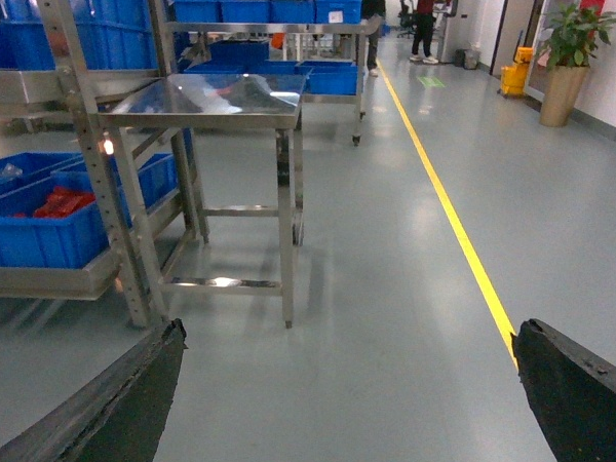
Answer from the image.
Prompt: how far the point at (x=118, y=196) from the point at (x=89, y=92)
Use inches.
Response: 12.2 in

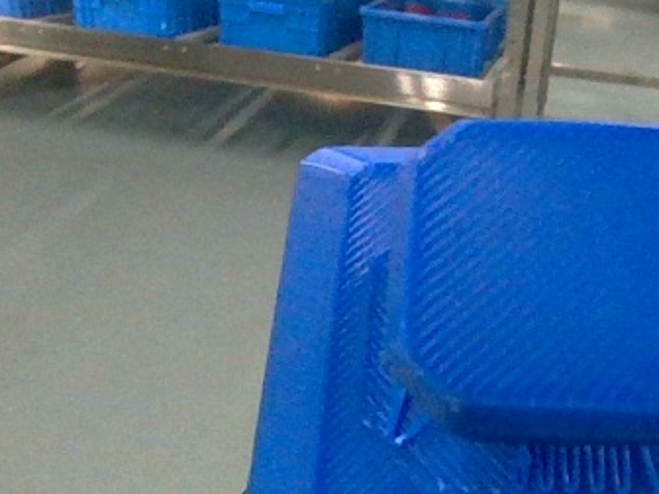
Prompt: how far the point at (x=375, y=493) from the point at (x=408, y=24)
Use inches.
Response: 86.1 in

